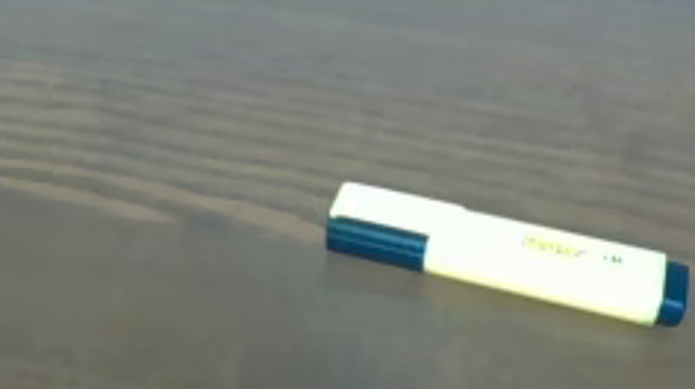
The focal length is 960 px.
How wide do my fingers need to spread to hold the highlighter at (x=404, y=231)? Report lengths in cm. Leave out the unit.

2.4

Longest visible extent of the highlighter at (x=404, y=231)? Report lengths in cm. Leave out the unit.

11.7

